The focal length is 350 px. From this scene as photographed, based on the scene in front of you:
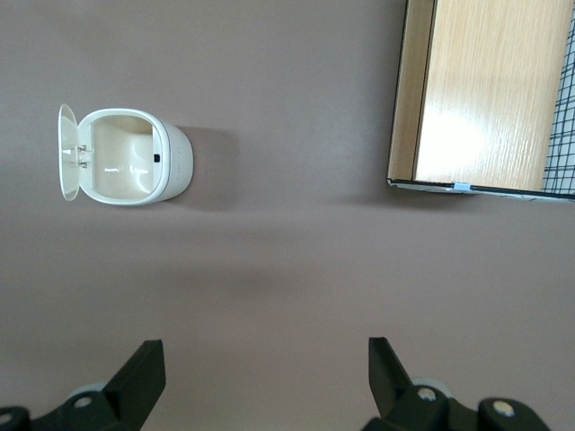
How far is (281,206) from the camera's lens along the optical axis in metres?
0.595

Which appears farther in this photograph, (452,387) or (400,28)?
(452,387)

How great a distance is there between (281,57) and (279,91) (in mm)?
53

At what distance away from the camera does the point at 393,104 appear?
1.859ft

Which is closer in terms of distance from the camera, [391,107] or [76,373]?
[391,107]

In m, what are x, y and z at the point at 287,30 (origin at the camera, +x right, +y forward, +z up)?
(-0.006, 0.559, 0.303)

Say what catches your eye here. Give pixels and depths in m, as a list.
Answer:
- lid [67, 151]: 0.441 m
- trash can [136, 167]: 0.534 m

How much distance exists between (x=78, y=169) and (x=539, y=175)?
1.956ft

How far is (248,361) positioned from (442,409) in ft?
1.960

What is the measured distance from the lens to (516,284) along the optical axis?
0.593 meters

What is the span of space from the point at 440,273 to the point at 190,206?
448 mm

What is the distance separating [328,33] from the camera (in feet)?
1.828

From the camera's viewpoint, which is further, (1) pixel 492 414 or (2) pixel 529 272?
(2) pixel 529 272

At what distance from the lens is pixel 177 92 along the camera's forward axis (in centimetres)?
58.0

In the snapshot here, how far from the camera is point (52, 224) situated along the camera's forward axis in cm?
61.8

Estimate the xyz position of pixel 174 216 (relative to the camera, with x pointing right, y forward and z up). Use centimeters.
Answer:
(-20.5, 60.6, -0.1)

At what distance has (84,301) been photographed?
2.075ft

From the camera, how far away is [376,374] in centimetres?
12.4
